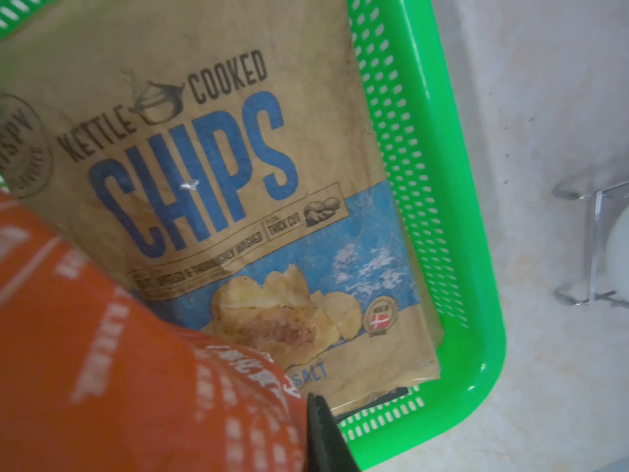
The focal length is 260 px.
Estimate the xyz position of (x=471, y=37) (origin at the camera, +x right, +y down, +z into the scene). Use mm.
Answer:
(126, -150, 239)

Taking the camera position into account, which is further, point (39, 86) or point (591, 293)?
point (591, 293)

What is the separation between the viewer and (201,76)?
131 mm

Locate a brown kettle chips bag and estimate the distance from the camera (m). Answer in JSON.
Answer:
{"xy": [202, 163], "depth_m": 0.139}

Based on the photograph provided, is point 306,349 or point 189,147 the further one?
point 306,349

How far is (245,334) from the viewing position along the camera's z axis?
0.554 feet

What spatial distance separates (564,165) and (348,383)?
0.28 metres

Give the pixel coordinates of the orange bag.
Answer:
(59, 347)

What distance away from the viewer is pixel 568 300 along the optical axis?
1.083 ft

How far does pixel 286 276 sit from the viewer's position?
0.17 meters

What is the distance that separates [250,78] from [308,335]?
0.15 meters

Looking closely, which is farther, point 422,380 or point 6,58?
point 422,380

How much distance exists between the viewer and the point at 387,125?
176 mm

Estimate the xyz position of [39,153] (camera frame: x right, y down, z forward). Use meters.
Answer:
(-0.139, -0.039, 0.122)

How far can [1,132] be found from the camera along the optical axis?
119 millimetres

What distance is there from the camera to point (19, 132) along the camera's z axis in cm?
12.0

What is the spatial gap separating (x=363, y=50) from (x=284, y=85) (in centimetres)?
5.2

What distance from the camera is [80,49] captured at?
4.82 inches

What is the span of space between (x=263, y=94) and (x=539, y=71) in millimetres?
253
